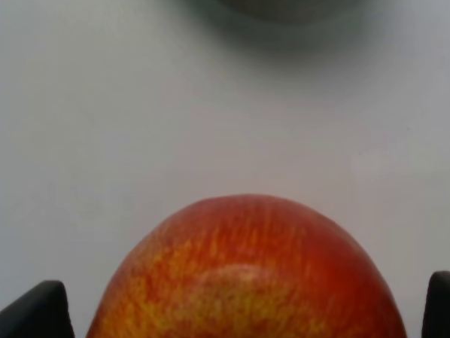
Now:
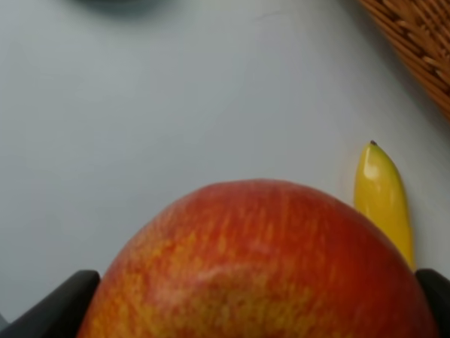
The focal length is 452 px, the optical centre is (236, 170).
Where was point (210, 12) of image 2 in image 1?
[439, 77]
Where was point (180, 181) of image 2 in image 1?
out of view
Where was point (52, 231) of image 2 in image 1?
out of view
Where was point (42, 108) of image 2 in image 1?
[29, 128]
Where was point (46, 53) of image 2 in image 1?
[76, 22]
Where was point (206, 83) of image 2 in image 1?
[367, 208]
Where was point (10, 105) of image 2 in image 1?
out of view
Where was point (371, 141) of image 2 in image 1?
out of view
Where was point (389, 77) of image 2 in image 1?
out of view
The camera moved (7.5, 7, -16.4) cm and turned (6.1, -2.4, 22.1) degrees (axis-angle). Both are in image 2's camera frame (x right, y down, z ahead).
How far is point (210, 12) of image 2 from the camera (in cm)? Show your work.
Same point in image 1: (439, 77)
Lens distortion: small
Corrected for the turn = (439, 77) rotated by (-6.1, 2.4, -22.1) degrees = (415, 52)
Disparity in x = 415 - 210 = 205 px
Pixels from centre = 415 - 236 = 179 px
Depth = (focal length · move right - pixels from centre · move ahead) / disparity = (452 · 7.5 - 179 · (-16.4)) / 205 = (3390 - (-2935.6)) / 205 = 6325.6 / 205 = 30.9 cm
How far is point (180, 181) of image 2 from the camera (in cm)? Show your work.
Same point in image 1: out of view, so can't triangulate
Estimated depth ≈ 31.5 cm
